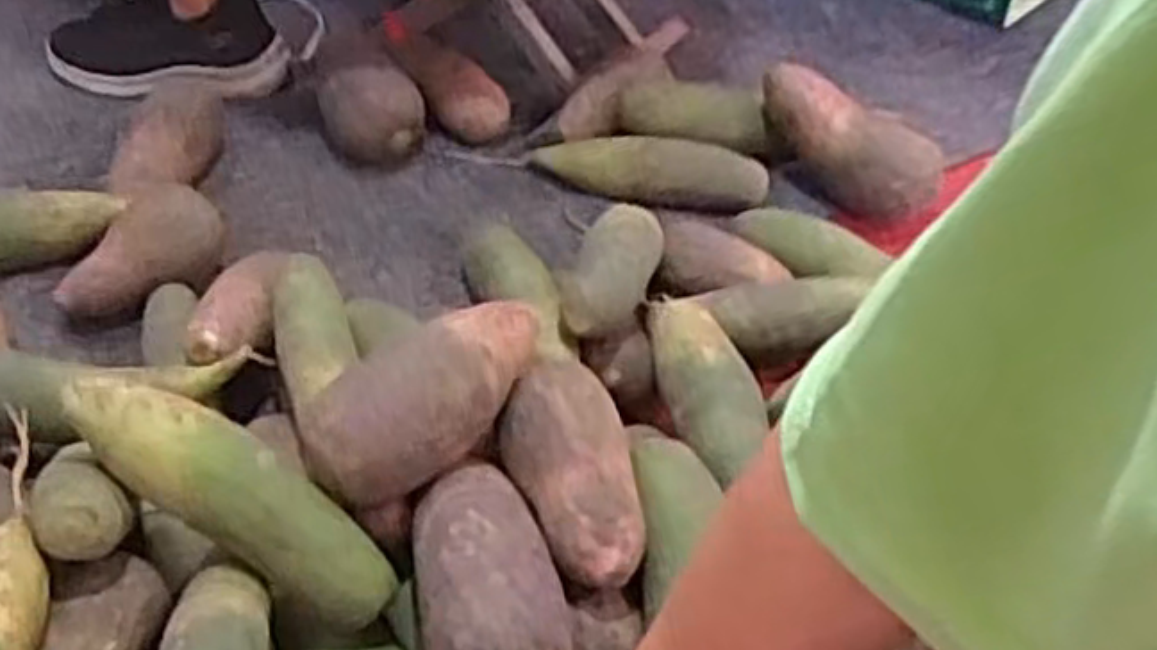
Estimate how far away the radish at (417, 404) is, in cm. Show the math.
Edge pixels: (312, 472), (538, 328)
True size ≈ 15.4 cm
Size in pixels = √((538 − 312)² + (472 − 328)²) = 268 px
Focal length ≈ 1260 px
Depth = focal length × true size / size in pixels = 1260 × 15.4 / 268 = 72.4 cm
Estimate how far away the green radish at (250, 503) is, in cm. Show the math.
Edge pixels: (71, 380), (388, 603)
True size ≈ 21.4 cm
Size in pixels = √((388 − 71)² + (603 − 380)²) = 388 px
Depth = focal length × true size / size in pixels = 1260 × 21.4 / 388 = 69.5 cm
